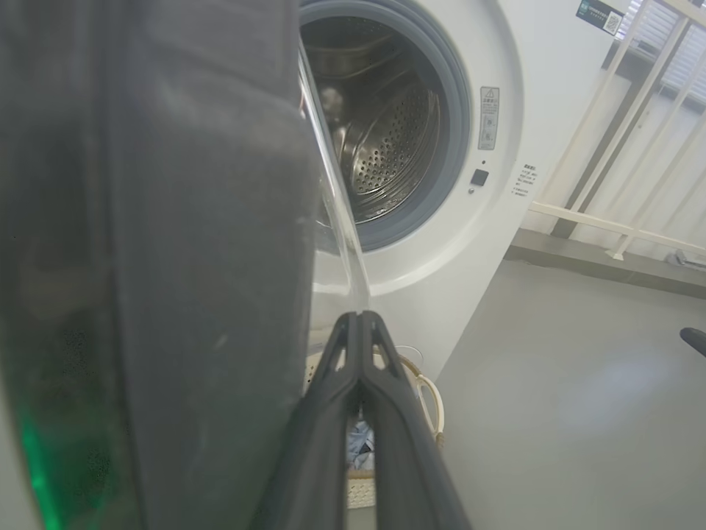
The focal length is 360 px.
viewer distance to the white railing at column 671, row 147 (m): 1.26
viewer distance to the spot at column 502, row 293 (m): 1.21
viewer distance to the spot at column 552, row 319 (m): 1.15
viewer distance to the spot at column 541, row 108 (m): 0.45
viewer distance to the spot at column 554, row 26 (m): 0.40
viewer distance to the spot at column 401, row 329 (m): 0.65
